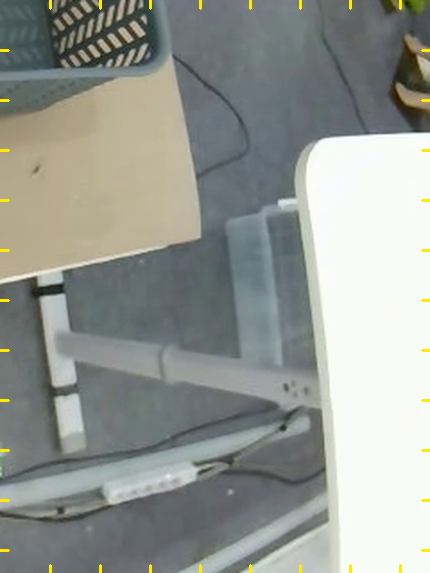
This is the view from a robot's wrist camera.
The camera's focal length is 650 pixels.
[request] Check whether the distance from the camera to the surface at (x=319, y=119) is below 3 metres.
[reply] yes
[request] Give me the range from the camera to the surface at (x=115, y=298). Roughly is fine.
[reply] 1.5 metres
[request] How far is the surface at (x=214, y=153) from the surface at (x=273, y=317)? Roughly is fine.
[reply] 0.5 metres
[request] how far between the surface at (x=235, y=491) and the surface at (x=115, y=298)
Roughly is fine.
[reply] 0.7 metres
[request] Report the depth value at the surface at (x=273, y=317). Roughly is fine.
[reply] 1.7 metres
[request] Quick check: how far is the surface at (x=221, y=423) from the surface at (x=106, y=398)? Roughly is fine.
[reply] 0.4 metres
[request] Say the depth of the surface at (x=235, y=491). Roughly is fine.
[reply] 1.8 metres
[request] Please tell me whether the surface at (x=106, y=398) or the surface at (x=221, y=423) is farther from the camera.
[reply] the surface at (x=221, y=423)
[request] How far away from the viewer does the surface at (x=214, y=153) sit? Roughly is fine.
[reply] 1.7 metres
